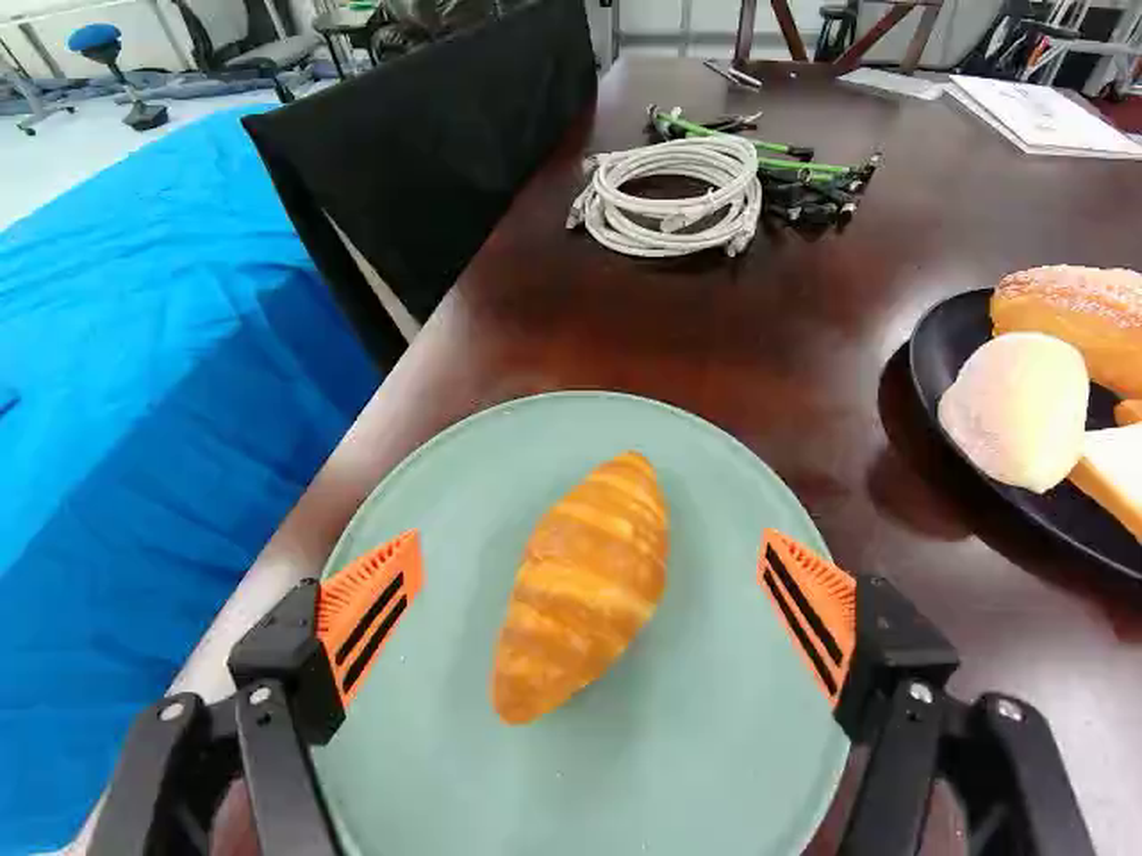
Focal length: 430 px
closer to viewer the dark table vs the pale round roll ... The pale round roll
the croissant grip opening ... 6.3 centimeters
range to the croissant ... 18.2 centimeters
